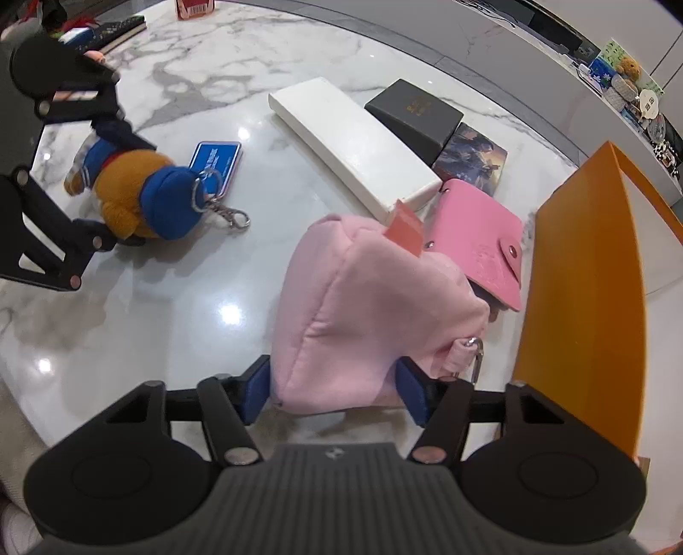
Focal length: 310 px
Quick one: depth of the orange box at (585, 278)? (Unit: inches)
6.5 inches
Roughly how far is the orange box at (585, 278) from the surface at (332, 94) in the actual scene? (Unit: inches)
9.7 inches
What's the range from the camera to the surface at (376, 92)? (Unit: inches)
12.0 inches
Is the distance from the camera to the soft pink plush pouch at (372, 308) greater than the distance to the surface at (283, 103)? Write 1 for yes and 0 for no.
0
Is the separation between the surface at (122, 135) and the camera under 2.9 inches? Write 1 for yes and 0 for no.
0
